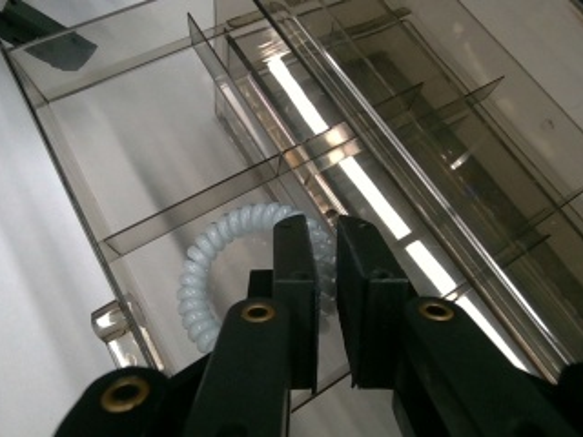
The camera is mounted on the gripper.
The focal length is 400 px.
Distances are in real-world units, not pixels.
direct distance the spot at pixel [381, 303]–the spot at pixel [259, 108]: 5.2 inches
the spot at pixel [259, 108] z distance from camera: 7.2 inches
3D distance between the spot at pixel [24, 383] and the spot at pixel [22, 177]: 4.1 inches
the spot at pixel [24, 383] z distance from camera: 6.8 inches
